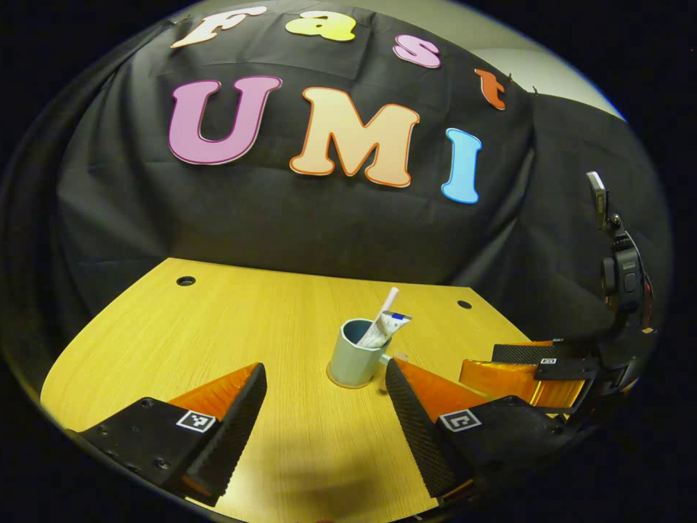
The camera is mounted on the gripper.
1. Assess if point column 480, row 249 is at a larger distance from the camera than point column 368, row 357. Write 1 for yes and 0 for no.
1
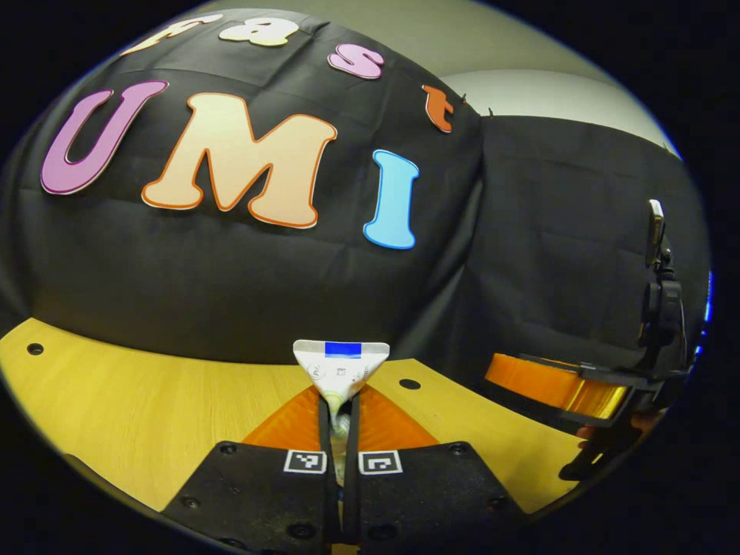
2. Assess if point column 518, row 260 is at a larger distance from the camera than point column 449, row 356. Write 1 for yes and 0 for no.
0
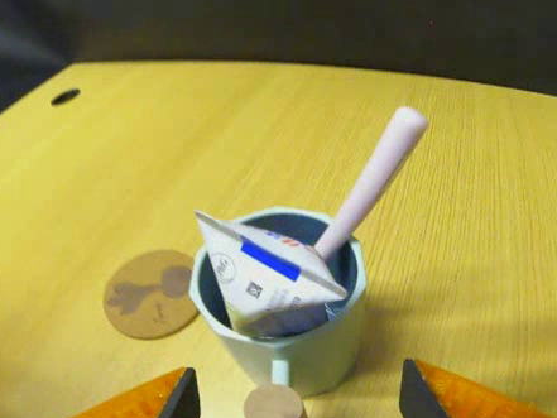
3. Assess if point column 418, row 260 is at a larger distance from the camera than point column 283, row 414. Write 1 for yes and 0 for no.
1
